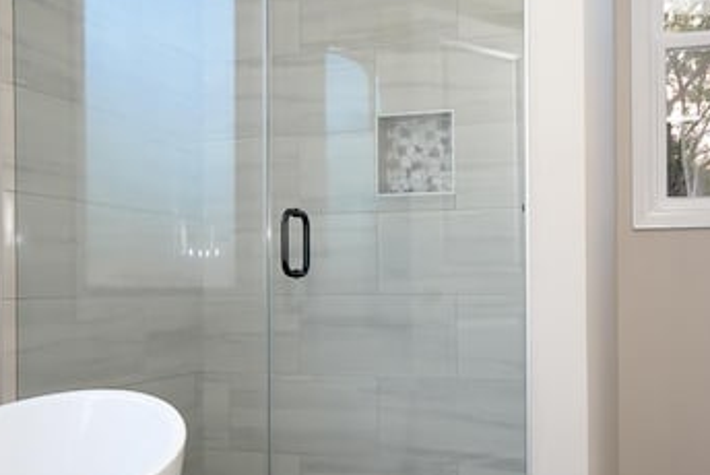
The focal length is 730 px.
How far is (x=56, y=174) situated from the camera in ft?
7.79

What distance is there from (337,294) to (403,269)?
0.81ft

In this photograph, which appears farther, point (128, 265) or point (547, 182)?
point (128, 265)

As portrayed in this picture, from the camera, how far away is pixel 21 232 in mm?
2259

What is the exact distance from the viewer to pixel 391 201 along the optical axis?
98.7 inches

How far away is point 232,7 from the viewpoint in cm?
272

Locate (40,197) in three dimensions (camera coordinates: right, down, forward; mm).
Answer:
(-925, -113, 2322)

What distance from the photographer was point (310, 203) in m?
2.54

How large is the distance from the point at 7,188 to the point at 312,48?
103cm

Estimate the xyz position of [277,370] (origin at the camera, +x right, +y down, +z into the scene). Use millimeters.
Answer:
(-265, 468, 2589)

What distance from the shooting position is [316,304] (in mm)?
2557

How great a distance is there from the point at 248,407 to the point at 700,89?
1947mm

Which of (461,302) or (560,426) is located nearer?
(560,426)

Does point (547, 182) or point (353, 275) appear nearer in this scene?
point (547, 182)

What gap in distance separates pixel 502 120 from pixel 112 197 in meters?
1.30

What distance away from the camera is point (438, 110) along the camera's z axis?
2.42 metres

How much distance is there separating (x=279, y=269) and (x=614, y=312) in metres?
1.13

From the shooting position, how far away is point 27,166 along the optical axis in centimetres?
228

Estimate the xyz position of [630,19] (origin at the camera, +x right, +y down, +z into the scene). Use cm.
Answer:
(95, -75, 249)

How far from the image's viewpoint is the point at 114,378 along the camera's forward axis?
2.49 m

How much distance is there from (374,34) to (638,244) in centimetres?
115
